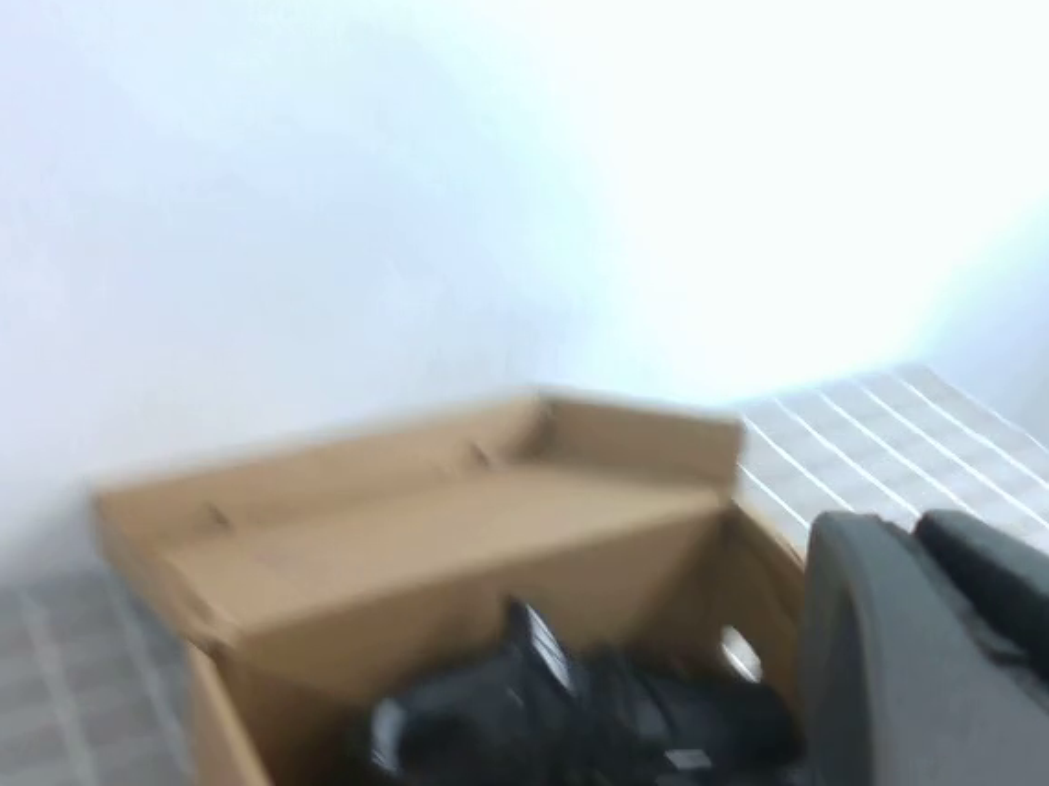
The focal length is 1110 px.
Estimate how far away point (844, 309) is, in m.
0.946
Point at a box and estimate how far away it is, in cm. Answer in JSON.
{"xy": [327, 573], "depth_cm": 58.6}
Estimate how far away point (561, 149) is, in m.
0.716
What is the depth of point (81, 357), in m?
0.620
